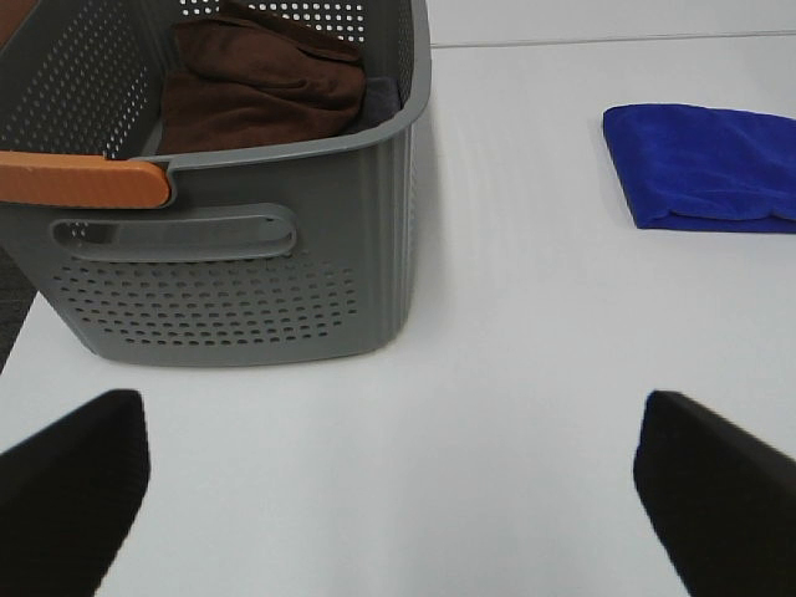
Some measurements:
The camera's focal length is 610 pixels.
Operator: How deep is the brown towel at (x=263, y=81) relative to the fingertips, in the gripper's pointing direction?
Robot: around 419 millimeters
Operator: how far is the brown towel off the gripper centerline, left or right?
Robot: left: 101 millimeters
Operator: As viewed from the wrist camera, by how much is the brown towel above or below the gripper's line?
Robot: up: 39 millimeters
